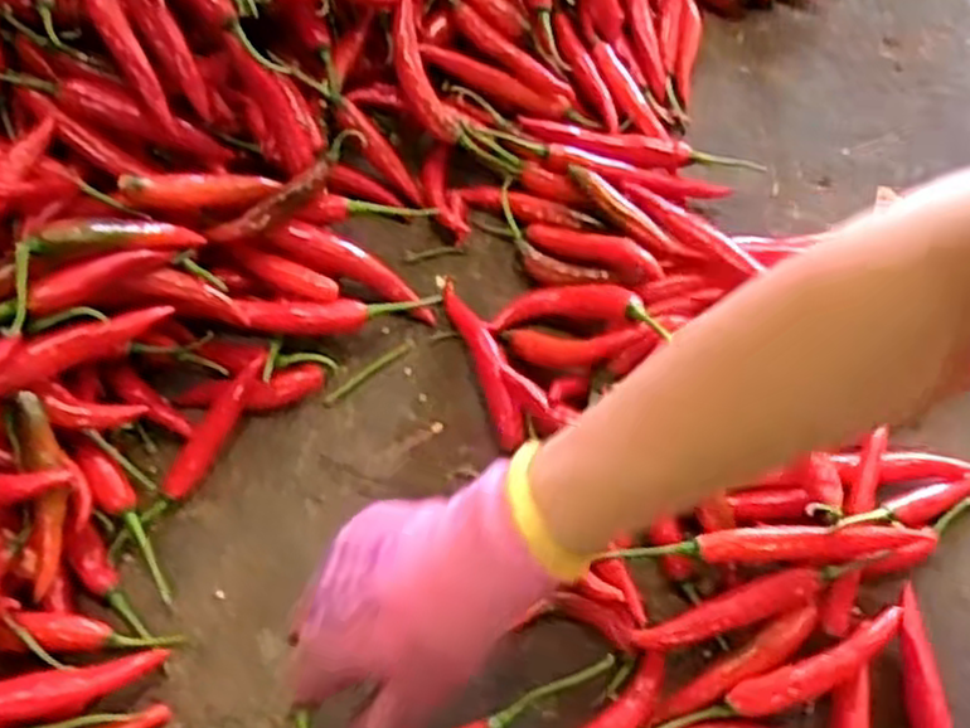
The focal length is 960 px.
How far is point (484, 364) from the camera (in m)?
0.565
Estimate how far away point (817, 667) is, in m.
0.484
